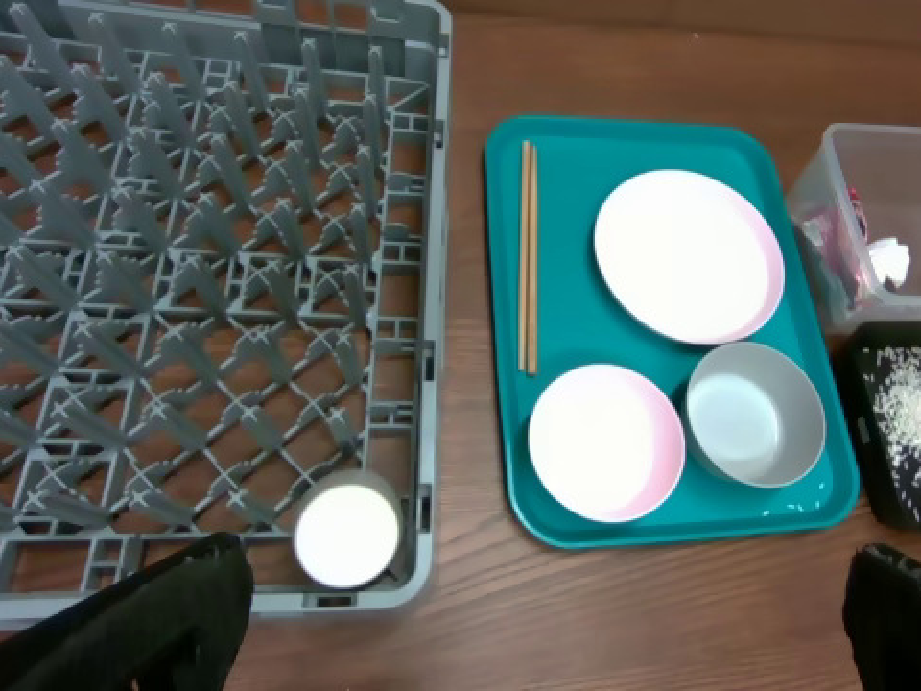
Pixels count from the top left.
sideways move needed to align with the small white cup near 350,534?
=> Just about 11.2 cm to the left.
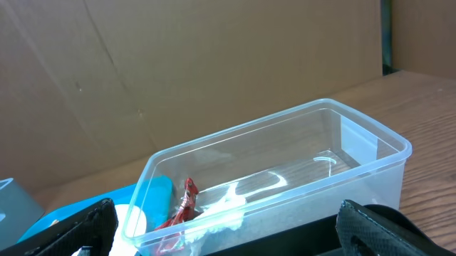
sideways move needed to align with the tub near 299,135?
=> Just about 12.6 cm to the right.
